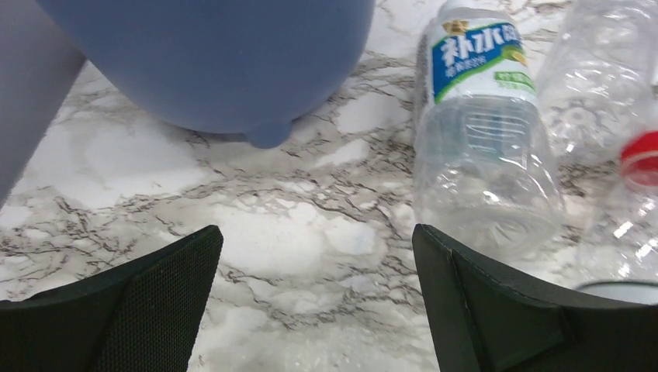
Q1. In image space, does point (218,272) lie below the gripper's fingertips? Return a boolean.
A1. True.

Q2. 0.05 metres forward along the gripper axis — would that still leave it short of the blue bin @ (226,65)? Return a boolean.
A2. True

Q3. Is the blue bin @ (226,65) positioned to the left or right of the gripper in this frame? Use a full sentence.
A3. With respect to the fingers, the blue bin @ (226,65) is located on the left.

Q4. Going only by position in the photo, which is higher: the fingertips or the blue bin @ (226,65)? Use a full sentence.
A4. In the photo, the blue bin @ (226,65) appears higher than the fingertips.

